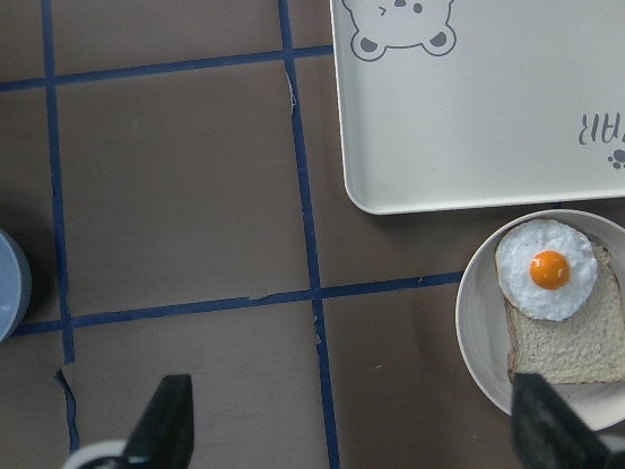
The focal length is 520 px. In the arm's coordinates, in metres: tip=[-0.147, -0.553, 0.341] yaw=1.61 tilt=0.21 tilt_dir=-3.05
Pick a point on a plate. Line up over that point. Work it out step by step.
Plate: pixel (601, 406)
Where the gripper would land: (325, 295)
Error right in the image ~ 0.249 m
Error up in the image ~ -0.103 m
Image right, in the arm's axes = (cos(yaw), sin(yaw)) = (cos(1.61), sin(1.61)) = (-0.039, 0.999)
Image up, in the arm's axes = (-sin(yaw), cos(yaw)) = (-0.999, -0.039)
Move = error right * image right + error up * image up = 0.249 * (-0.039, 0.999) + (-0.103) * (-0.999, -0.039) = (0.093, 0.253) m
New position = tip + move = (-0.147, -0.553) + (0.093, 0.253) = (-0.054, -0.300) m
Distance to move = sqrt(0.093**2 + 0.253**2) = 0.270 m
Lined up already (within 0.02 m)? 0.270 >= 0.02, so no
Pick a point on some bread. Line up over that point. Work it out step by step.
Bread: pixel (581, 349)
Where the gripper would land: (325, 295)
Error right in the image ~ 0.231 m
Error up in the image ~ -0.051 m
Image right, in the arm's axes = (cos(yaw), sin(yaw)) = (cos(1.61), sin(1.61)) = (-0.039, 0.999)
Image up, in the arm's axes = (-sin(yaw), cos(yaw)) = (-0.999, -0.039)
Move = error right * image right + error up * image up = 0.231 * (-0.039, 0.999) + (-0.051) * (-0.999, -0.039) = (0.042, 0.233) m
New position = tip + move = (-0.147, -0.553) + (0.042, 0.233) = (-0.105, -0.320) m
Distance to move = sqrt(0.042**2 + 0.233**2) = 0.237 m
Lined up already (within 0.02 m)? 0.237 >= 0.02, so no
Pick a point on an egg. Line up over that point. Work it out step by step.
Egg: pixel (546, 265)
Where the gripper would land: (325, 295)
Error right in the image ~ 0.197 m
Error up in the image ~ 0.026 m
Image right, in the arm's axes = (cos(yaw), sin(yaw)) = (cos(1.61), sin(1.61)) = (-0.039, 0.999)
Image up, in the arm's axes = (-sin(yaw), cos(yaw)) = (-0.999, -0.039)
Move = error right * image right + error up * image up = 0.197 * (-0.039, 0.999) + 0.026 * (-0.999, -0.039) = (-0.034, 0.196) m
New position = tip + move = (-0.147, -0.553) + (-0.034, 0.196) = (-0.181, -0.357) m
Distance to move = sqrt((-0.034)**2 + 0.196**2) = 0.199 m
Lined up already (within 0.02 m)? 0.199 >= 0.02, so no
